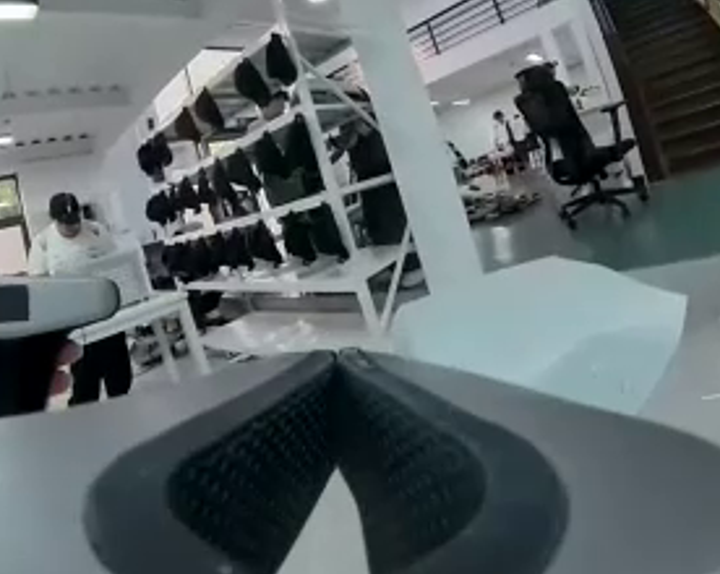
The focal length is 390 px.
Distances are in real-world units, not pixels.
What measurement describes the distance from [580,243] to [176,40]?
371.8 centimetres

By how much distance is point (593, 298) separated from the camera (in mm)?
824

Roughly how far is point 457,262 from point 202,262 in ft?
5.479

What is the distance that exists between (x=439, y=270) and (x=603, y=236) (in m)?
1.096

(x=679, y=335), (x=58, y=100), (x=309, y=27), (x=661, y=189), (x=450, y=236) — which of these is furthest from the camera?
(x=58, y=100)

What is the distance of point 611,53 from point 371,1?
7.359ft

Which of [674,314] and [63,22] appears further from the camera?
[63,22]

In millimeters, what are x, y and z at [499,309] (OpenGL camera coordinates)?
(332, -61, -958)

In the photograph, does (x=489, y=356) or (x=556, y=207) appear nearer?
(x=489, y=356)

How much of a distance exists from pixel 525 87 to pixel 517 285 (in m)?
1.945

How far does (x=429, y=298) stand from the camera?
3.814 feet

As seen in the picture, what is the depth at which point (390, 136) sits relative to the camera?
1.944 metres

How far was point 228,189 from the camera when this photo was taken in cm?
217.3

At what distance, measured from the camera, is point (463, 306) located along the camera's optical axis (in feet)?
3.413

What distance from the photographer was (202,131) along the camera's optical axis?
2.202 metres

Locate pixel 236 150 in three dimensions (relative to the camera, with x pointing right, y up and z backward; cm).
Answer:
(-68.1, 72.4, -200.6)

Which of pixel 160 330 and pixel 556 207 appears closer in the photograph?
pixel 160 330

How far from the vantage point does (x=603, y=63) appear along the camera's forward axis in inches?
105.26

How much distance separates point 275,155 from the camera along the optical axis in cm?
181.5

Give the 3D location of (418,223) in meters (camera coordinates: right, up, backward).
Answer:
(0.310, 0.326, -2.068)

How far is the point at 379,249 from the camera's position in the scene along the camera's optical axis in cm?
239.0

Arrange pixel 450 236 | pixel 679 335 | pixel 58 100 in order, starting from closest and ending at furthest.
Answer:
1. pixel 679 335
2. pixel 450 236
3. pixel 58 100

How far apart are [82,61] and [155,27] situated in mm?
871
